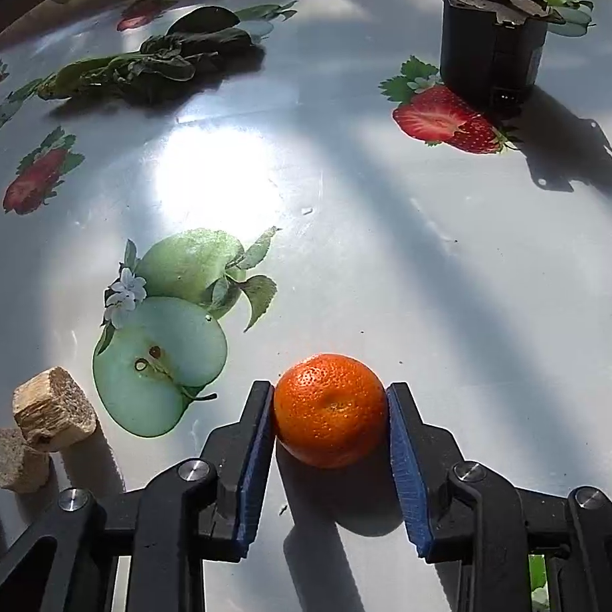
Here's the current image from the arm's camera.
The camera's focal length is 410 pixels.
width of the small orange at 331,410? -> 1.2 inches
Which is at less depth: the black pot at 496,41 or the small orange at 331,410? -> the small orange
